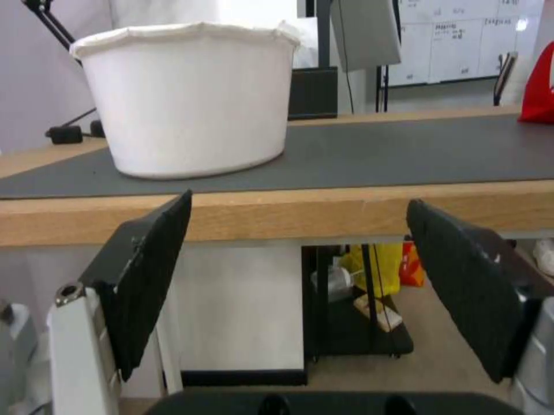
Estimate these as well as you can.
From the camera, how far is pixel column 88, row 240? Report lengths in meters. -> Close to 0.23 metres.
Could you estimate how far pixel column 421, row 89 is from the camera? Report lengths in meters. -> Somewhere near 2.71 metres.
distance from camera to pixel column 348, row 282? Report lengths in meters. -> Roughly 1.38 metres.
